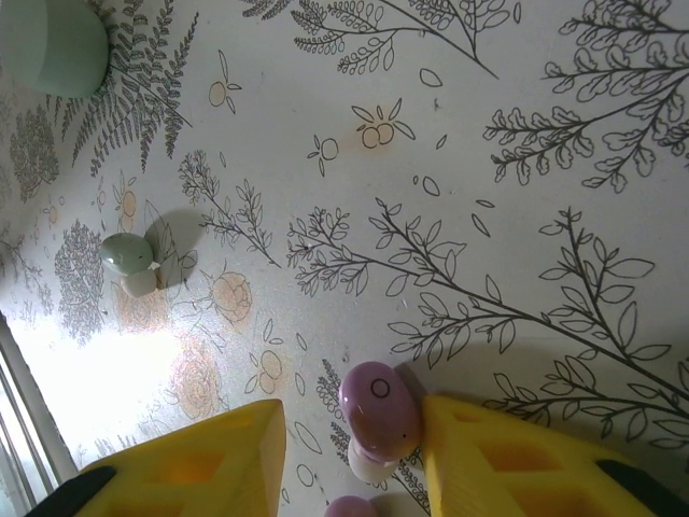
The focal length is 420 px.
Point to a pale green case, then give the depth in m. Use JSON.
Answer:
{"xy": [59, 43], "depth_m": 0.159}

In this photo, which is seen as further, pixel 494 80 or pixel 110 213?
pixel 110 213

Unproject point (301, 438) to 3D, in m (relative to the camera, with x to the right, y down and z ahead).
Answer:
(-0.013, 0.051, 0.119)

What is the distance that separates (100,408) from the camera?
195 mm

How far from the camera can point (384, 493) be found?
10.3cm

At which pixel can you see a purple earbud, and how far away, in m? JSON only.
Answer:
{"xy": [379, 407], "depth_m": 0.090}

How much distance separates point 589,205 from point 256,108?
0.093 meters

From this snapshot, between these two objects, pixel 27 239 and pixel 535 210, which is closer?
pixel 535 210

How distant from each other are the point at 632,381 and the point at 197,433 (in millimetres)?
77

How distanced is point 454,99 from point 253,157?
64 mm

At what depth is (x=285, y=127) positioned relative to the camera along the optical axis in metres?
0.118

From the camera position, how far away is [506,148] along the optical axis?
0.272 ft

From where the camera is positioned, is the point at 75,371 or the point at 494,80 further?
the point at 75,371

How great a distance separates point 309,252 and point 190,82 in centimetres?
8.0

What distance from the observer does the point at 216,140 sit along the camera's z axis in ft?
0.448

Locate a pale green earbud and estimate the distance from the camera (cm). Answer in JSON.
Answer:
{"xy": [126, 253], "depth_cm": 15.2}

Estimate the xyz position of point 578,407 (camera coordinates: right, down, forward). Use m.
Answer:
(0.043, 0.028, 0.077)

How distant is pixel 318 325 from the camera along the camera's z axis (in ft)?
0.373

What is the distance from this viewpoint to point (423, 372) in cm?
9.5

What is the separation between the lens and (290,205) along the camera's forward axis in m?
0.118
